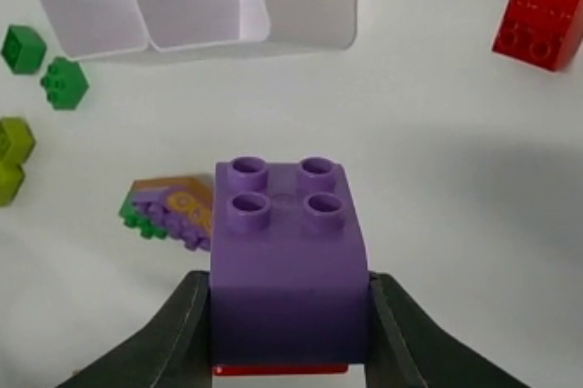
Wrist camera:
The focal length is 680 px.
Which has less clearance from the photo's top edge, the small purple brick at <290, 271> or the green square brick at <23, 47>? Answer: the green square brick
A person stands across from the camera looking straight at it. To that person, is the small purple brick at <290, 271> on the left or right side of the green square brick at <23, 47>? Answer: left
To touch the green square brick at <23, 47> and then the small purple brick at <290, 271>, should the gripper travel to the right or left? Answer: right
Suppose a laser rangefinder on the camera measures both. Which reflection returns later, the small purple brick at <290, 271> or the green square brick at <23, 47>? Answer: the green square brick
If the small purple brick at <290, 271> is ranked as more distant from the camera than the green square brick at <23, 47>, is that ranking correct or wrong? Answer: wrong
